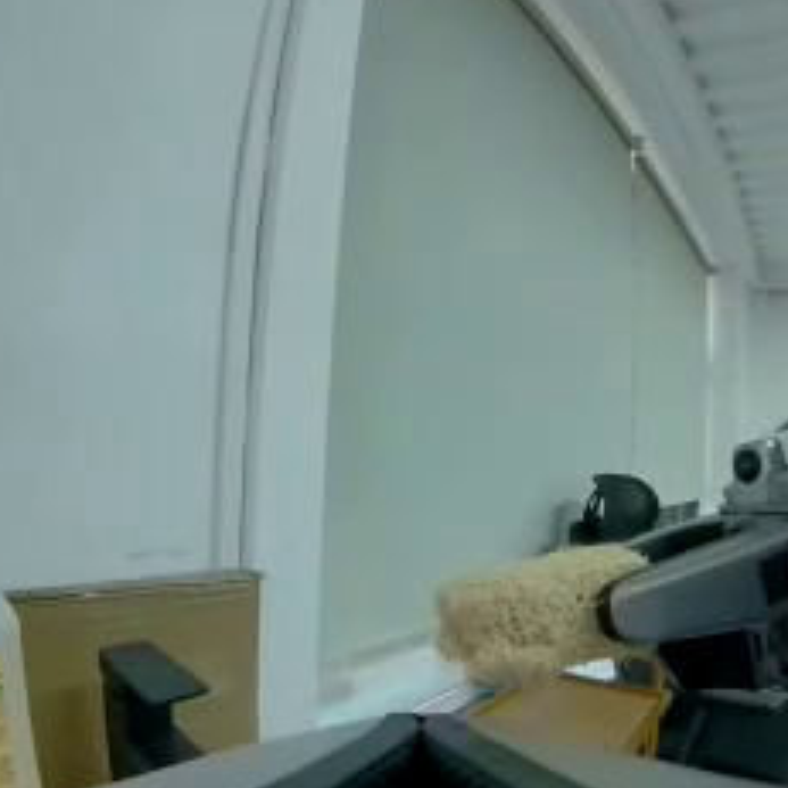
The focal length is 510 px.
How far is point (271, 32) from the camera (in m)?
0.508
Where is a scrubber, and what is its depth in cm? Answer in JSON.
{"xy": [527, 608], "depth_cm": 18.8}
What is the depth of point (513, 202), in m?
1.312
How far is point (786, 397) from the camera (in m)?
3.516
